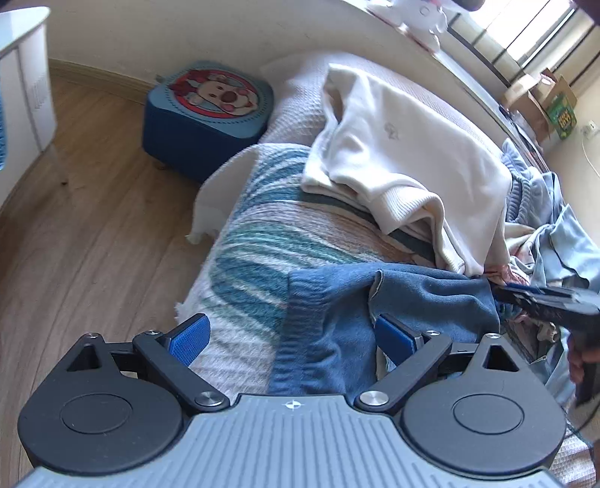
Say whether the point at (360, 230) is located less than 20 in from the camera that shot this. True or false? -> true
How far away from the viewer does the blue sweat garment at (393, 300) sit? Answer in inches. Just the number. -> 8.2
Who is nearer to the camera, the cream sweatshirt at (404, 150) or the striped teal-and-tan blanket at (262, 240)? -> striped teal-and-tan blanket
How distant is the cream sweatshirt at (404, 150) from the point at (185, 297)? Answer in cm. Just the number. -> 48.7
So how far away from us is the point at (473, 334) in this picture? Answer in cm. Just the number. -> 26.1
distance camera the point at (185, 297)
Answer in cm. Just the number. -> 55.1
